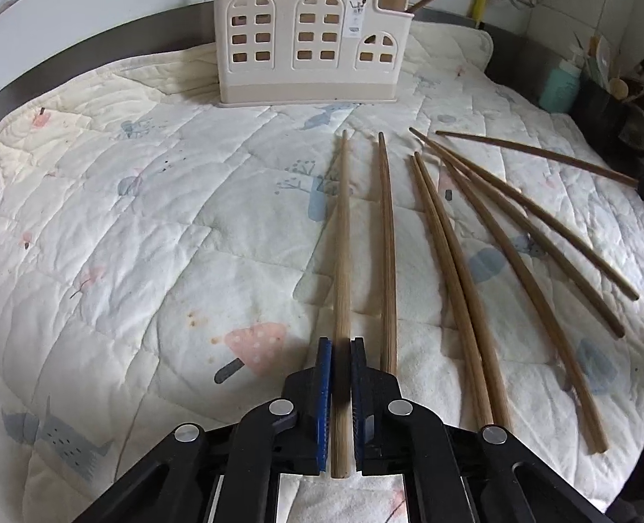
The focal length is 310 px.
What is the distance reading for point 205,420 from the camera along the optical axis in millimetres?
106

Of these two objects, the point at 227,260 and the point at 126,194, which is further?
the point at 126,194

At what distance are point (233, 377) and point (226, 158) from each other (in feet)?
0.524

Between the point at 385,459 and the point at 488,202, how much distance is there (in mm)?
196

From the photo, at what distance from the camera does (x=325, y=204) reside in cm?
18.5

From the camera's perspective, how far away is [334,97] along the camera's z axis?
11.15 inches

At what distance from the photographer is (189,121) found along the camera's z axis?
0.835 ft

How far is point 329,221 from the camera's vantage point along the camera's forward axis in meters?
0.176

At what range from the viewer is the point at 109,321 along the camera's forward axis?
0.128 metres

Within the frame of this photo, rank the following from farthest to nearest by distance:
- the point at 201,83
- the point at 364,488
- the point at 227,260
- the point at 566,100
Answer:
1. the point at 566,100
2. the point at 201,83
3. the point at 227,260
4. the point at 364,488

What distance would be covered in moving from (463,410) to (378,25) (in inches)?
12.34

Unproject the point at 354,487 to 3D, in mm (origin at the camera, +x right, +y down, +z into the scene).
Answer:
(11, 86, 93)

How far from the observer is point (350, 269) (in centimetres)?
15.3

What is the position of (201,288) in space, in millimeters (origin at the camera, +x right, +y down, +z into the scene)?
(-60, 13, 144)

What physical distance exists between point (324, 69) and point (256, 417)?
29.4 cm

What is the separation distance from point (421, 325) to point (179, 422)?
4.60 inches

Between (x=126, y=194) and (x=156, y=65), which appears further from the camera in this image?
(x=156, y=65)

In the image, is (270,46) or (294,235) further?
(270,46)

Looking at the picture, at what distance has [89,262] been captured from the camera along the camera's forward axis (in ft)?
0.491

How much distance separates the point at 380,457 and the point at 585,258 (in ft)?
0.735

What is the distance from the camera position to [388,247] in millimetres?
163

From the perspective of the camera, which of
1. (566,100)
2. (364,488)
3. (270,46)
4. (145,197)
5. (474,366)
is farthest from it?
(566,100)

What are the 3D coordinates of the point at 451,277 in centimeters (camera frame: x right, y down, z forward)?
(6.8, 0.8, 15.2)
